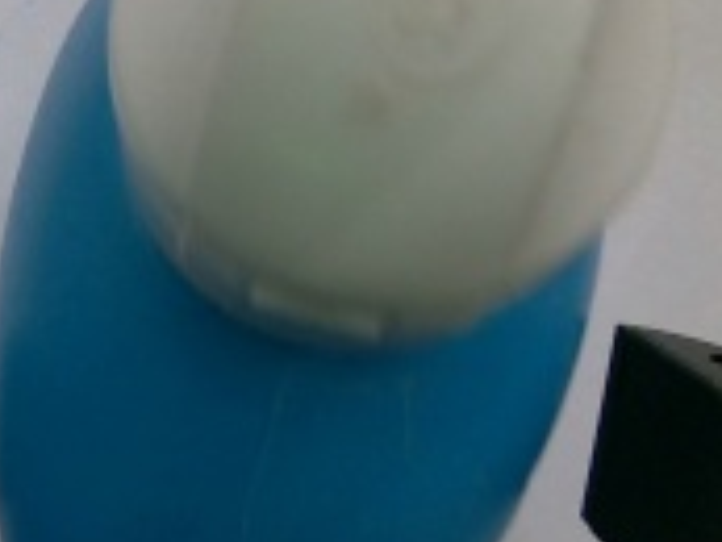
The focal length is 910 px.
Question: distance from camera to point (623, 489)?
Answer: 0.124 meters.

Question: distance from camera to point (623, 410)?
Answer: 0.126 meters.

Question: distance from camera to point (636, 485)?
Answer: 0.119 meters.

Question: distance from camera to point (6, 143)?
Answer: 0.239 meters.

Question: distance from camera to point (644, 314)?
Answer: 0.264 meters.

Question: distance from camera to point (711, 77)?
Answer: 0.286 meters.

